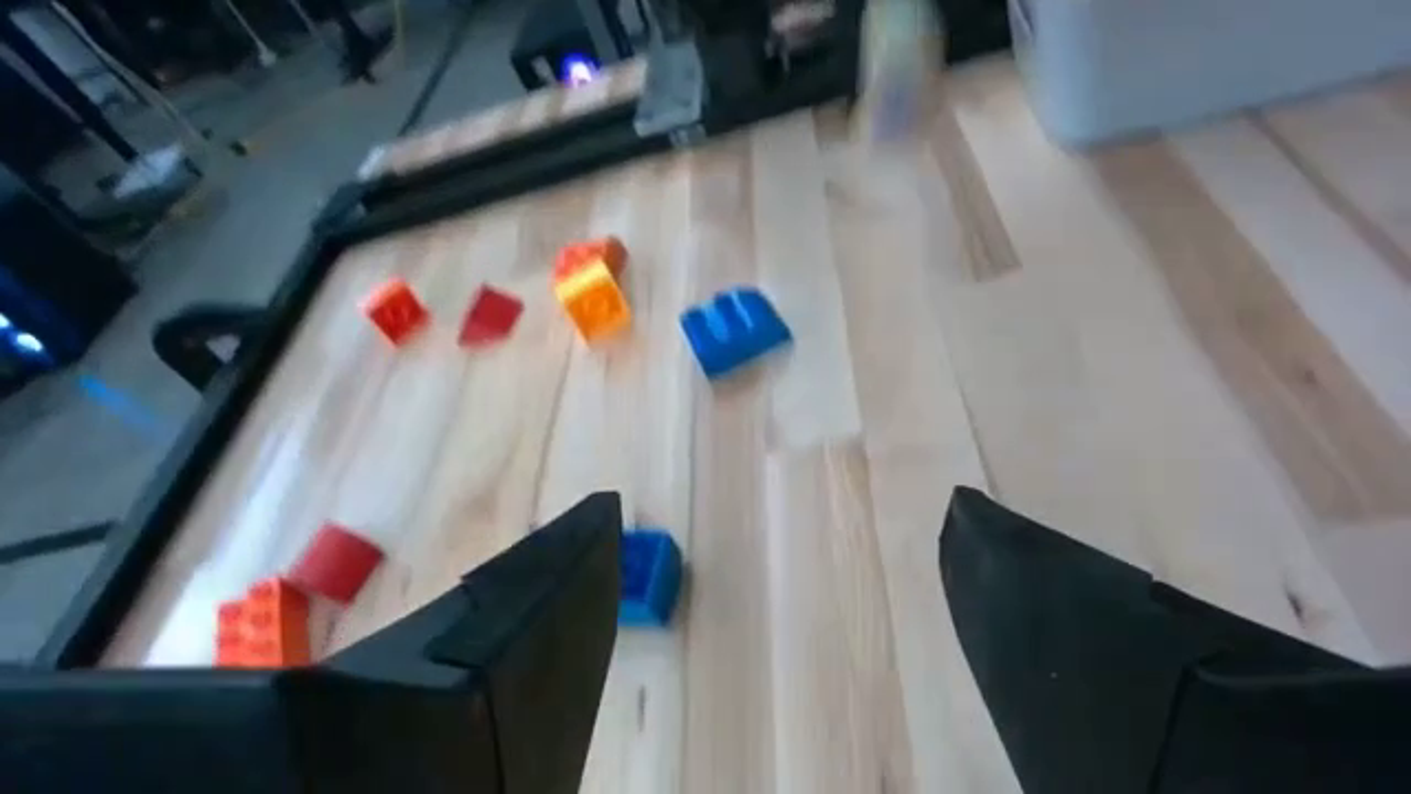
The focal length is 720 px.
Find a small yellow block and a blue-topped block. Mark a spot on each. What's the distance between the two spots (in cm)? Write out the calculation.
Small yellow block: pixel (589, 296), depth ≈ 40.0 cm
Blue-topped block: pixel (733, 327), depth ≈ 35.1 cm
Gap in the image plane ≈ 8.2 cm
Depth gap = 40.0 - 35.1 = 4.9 cm
Distance = √(gap in the image plane² + depth gap²) = √(8.2² + 4.9²) = 9.6 cm
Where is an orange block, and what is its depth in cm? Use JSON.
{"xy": [605, 250], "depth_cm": 43.7}
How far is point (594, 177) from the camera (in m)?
0.547
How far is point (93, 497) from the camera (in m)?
2.214
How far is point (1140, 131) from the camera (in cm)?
37.6
